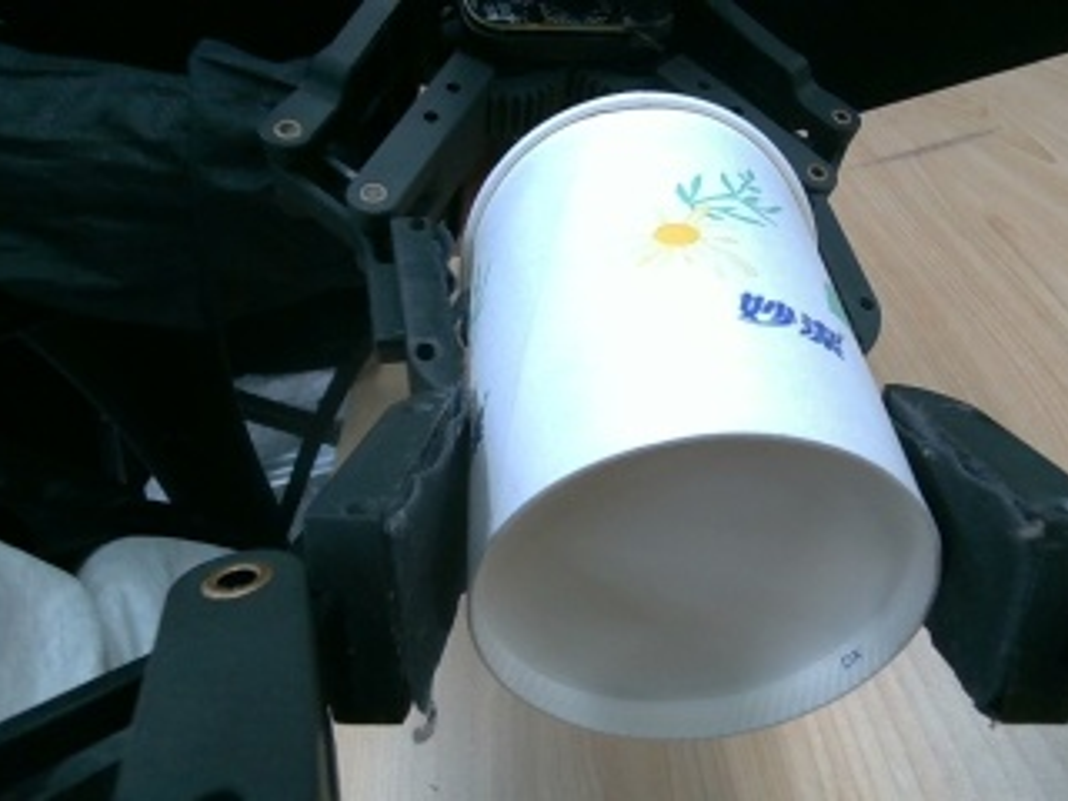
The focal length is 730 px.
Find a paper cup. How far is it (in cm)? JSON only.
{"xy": [702, 535], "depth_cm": 8.0}
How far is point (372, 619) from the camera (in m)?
0.07
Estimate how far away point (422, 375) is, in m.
0.13
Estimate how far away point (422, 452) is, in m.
0.08
